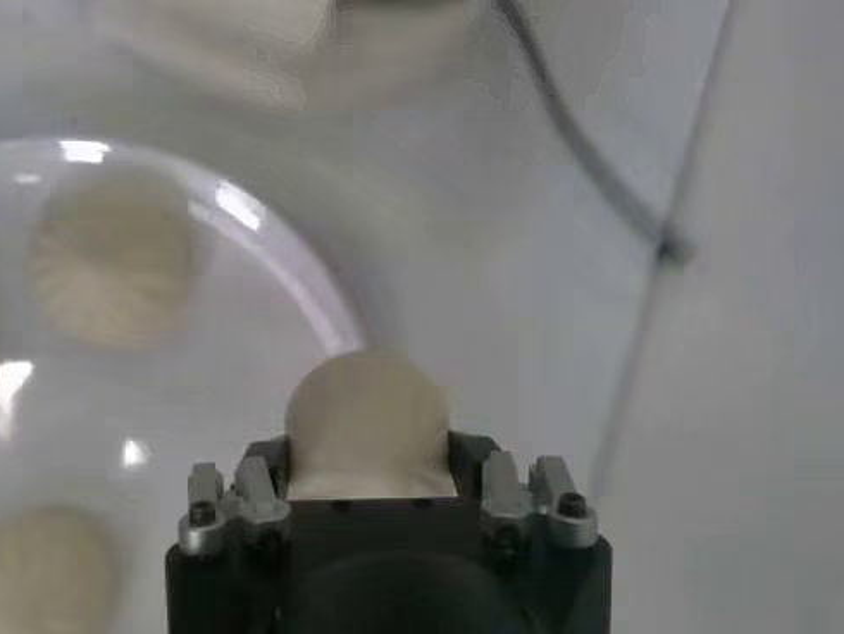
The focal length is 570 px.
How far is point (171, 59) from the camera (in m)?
0.327
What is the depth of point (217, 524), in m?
0.148
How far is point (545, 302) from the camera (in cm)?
38.8
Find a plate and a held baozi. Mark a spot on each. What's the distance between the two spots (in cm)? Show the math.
Plate: at (293, 283), depth ≈ 32.5 cm
Held baozi: at (366, 422), depth ≈ 22.2 cm
Difference in the image plane ≈ 7.4 cm
Depth difference = 32.5 − 22.2 = 10.3 cm
Straight-line distance = √(difference in the image plane² + depth difference²) = √(7.4² + 10.3²) = 12.7 cm
